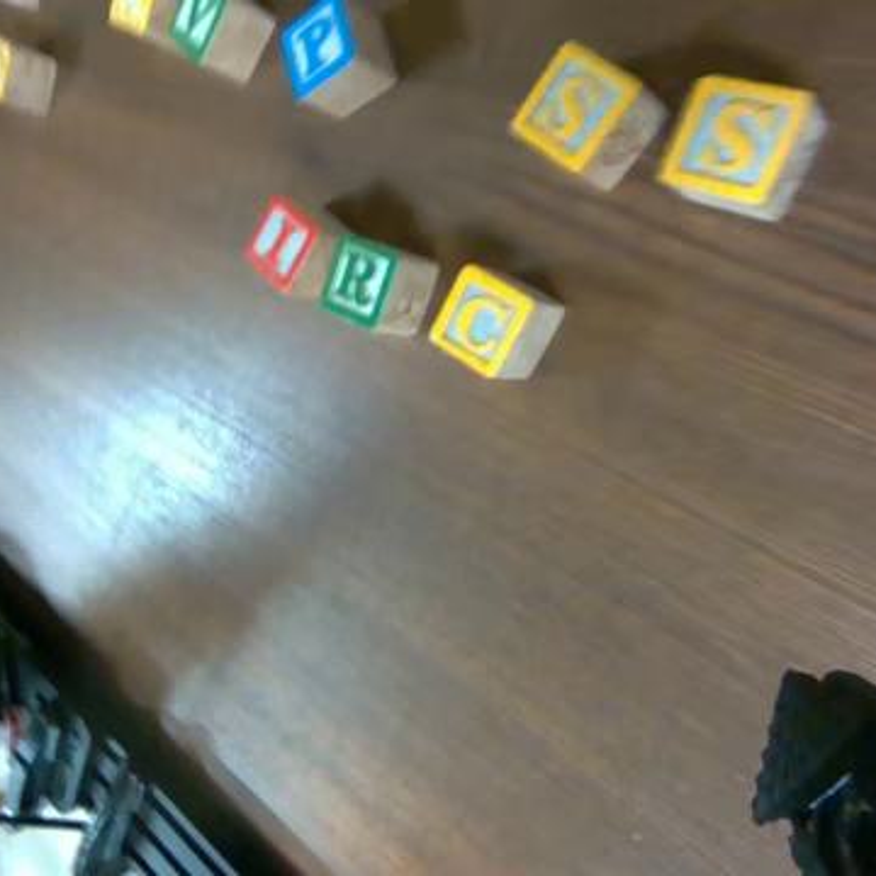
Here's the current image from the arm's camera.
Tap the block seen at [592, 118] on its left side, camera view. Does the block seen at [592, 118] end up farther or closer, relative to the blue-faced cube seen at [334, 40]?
farther
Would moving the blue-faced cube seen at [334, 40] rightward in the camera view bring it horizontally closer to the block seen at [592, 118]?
yes
